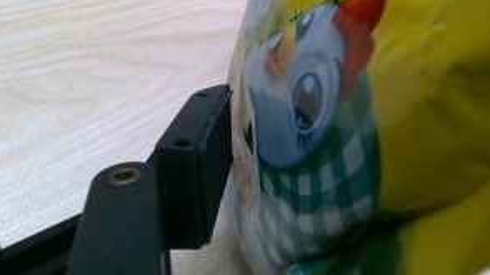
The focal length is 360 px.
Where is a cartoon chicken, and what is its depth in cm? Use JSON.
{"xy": [309, 132], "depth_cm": 6.5}
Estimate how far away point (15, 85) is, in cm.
13.9
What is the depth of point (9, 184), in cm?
11.8
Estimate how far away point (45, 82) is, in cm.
14.3
